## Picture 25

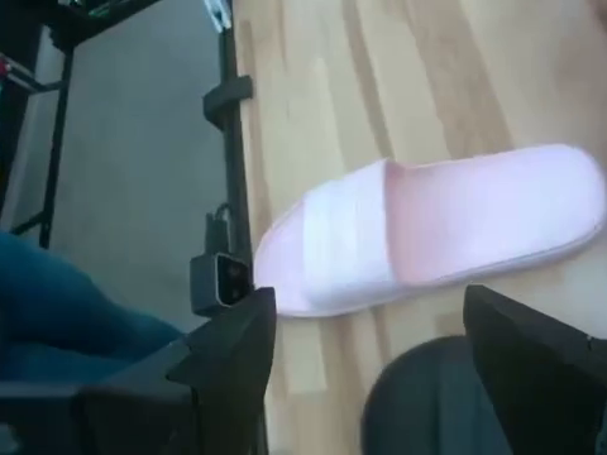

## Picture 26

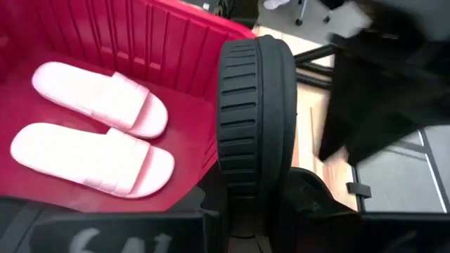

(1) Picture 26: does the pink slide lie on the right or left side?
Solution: left
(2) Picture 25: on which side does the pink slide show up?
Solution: right
